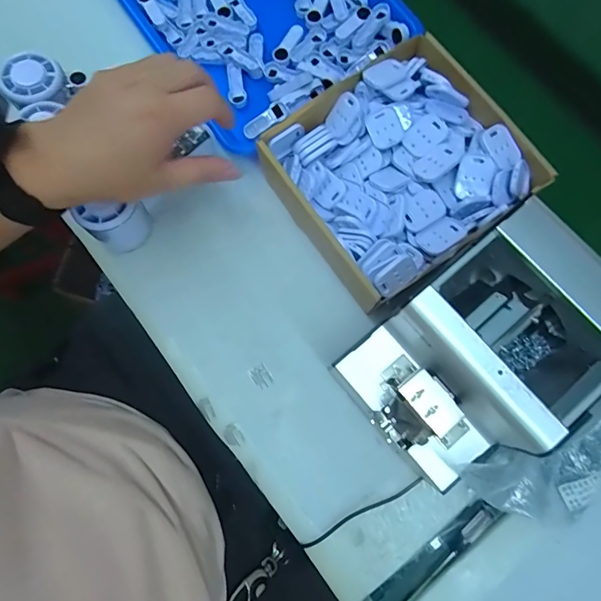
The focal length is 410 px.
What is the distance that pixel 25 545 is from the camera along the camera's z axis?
23.2 centimetres

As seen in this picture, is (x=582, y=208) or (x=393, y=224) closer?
(x=393, y=224)

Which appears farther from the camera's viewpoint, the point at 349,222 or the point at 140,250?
the point at 140,250

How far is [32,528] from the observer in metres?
0.239

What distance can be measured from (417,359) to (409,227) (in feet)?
0.383

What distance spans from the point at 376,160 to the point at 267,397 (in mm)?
247

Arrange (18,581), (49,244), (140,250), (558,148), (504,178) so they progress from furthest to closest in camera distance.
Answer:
(49,244), (558,148), (140,250), (504,178), (18,581)

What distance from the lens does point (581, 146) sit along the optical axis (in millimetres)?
681

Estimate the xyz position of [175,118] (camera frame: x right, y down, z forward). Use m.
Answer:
(-0.089, -0.129, 0.290)

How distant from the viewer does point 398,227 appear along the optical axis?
1.171 feet

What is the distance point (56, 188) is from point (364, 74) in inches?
11.25

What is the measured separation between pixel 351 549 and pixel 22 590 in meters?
0.249

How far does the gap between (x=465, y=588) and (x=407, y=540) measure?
6.0cm

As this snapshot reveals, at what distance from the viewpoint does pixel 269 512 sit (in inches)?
18.25

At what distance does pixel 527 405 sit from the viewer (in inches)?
9.86

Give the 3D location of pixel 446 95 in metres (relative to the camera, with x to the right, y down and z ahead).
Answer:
(0.135, -0.189, 0.375)

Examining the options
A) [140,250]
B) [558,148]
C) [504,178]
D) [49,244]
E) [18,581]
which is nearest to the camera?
[18,581]

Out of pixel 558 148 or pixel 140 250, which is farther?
pixel 558 148

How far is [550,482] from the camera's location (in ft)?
0.993

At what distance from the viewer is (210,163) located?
326 mm

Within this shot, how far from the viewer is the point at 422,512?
36.9 cm

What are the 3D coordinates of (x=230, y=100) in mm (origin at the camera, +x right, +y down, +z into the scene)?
(-77, -218, 446)

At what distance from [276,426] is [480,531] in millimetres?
206
